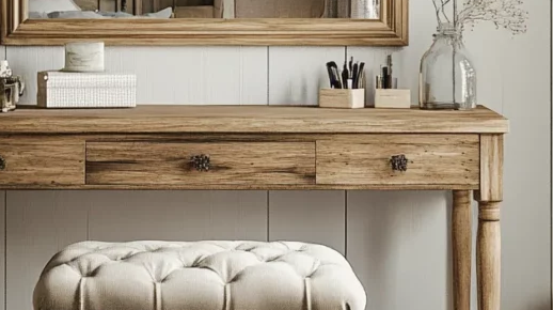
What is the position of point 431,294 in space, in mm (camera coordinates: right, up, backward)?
(428, -385, -3147)

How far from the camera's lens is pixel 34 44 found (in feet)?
9.87

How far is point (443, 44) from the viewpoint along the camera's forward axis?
293 centimetres

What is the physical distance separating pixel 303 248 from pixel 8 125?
734 mm

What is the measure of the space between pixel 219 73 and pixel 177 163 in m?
0.54

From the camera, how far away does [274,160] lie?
8.53 feet

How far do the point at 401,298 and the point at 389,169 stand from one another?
64 cm

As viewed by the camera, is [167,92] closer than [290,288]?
No

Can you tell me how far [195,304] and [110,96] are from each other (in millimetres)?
745

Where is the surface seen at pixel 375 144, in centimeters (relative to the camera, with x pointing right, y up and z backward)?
(23, 2, -261)

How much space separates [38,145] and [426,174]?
90cm

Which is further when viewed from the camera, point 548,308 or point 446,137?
point 548,308

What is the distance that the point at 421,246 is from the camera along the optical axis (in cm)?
314

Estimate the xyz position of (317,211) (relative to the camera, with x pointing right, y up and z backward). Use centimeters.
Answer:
(11, -15, -310)

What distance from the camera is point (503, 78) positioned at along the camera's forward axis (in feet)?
10.2

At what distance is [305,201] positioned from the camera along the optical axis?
310 cm

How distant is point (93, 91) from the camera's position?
9.16 ft

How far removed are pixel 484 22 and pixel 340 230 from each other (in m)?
0.69

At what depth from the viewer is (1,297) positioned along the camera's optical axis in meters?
3.07

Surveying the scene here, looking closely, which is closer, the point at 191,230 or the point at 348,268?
the point at 348,268

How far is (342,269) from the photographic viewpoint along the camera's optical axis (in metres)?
2.39
